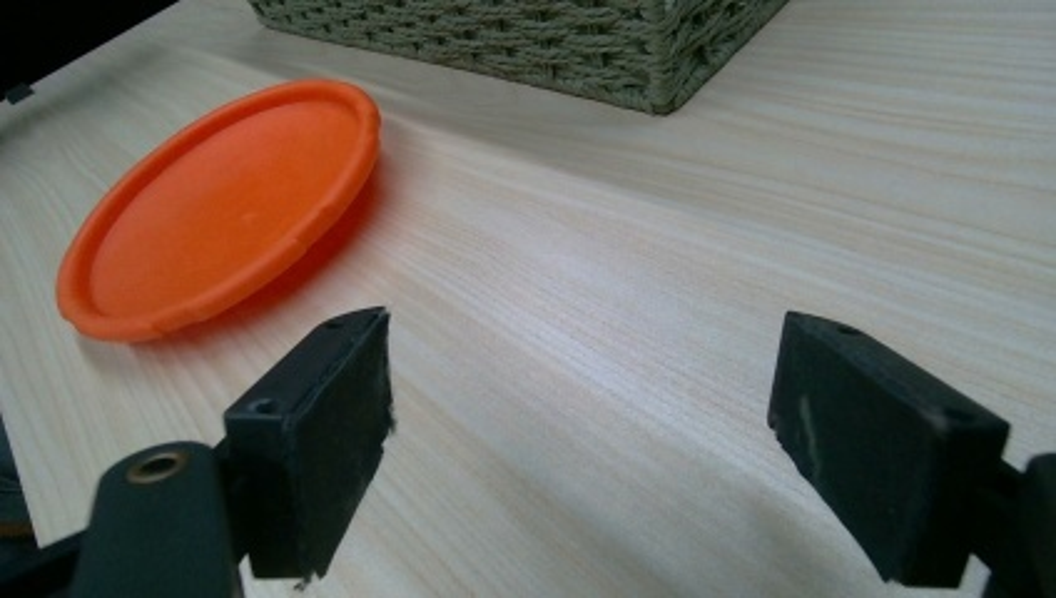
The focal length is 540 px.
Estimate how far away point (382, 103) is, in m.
0.285
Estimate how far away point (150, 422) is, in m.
0.183
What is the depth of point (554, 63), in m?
0.230
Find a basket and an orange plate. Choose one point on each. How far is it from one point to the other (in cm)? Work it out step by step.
Basket: at (626, 53), depth ≈ 20.0 cm
Orange plate: at (207, 220), depth ≈ 24.7 cm
Offset in the image plane ≈ 19.1 cm
Depth offset = 24.7 - 20.0 = 4.7 cm
Straight-line distance = √(offset in the image plane² + depth offset²) = √(19.1² + 4.7²) = 19.7 cm
